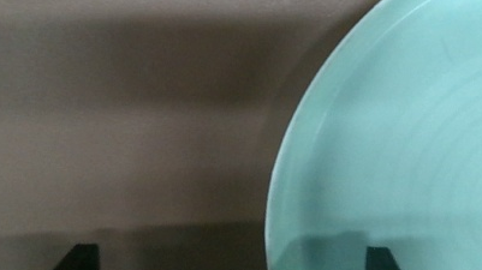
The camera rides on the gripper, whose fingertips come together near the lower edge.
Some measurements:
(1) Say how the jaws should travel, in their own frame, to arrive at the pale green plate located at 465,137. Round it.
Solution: Right: 3 inches, then up: 2 inches, then back: 0 inches.
